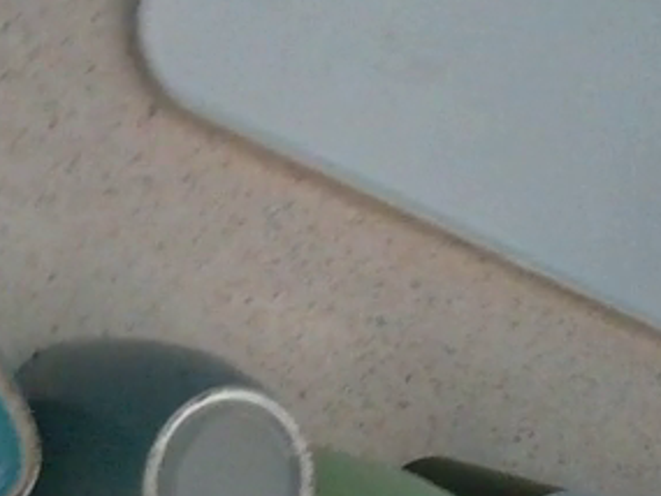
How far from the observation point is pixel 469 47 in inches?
17.66

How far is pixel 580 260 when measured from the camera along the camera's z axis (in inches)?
18.87

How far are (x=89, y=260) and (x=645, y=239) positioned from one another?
0.315m

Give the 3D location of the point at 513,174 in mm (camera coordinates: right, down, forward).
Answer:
(87, -35, 458)

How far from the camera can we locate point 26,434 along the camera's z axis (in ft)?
0.678

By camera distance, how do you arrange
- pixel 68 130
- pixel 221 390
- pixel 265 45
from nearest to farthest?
pixel 221 390 < pixel 68 130 < pixel 265 45

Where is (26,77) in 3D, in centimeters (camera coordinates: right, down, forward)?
(-11.1, -6.3, 31.9)

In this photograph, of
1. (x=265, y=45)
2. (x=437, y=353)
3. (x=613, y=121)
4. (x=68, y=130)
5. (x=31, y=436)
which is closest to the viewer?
(x=31, y=436)

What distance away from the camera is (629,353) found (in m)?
0.498

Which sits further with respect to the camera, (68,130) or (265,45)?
(265,45)

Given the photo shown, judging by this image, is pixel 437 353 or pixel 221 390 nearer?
pixel 221 390

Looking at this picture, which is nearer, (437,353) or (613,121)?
(437,353)

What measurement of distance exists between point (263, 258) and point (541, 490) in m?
0.140

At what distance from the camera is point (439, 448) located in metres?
0.416

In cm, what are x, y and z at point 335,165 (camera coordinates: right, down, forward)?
(0.1, -3.5, 39.3)

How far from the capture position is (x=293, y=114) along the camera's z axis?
384 mm

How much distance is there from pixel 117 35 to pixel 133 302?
0.339 ft

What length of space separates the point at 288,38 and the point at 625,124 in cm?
21.4

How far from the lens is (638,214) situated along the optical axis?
0.509m

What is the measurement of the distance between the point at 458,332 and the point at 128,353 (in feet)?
0.649

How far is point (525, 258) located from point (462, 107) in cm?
7.9

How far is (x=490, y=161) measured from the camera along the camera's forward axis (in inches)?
17.69

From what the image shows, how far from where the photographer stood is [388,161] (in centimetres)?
41.3
